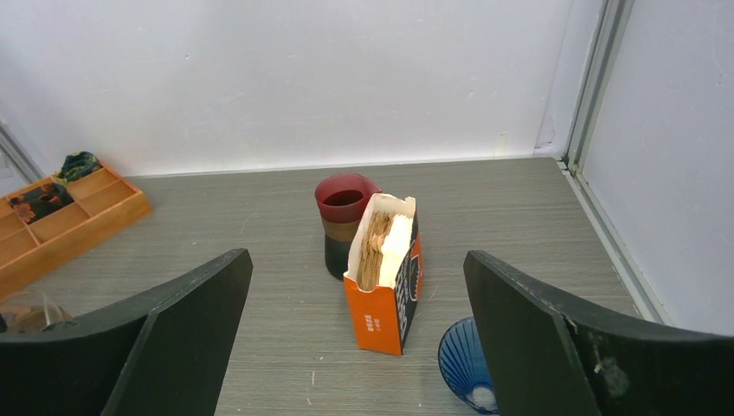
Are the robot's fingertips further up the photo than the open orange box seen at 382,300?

yes

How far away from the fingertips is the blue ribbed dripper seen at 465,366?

289 millimeters

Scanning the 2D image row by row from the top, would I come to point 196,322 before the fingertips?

no

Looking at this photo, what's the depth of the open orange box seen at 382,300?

361 millimeters

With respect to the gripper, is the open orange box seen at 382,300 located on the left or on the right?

right

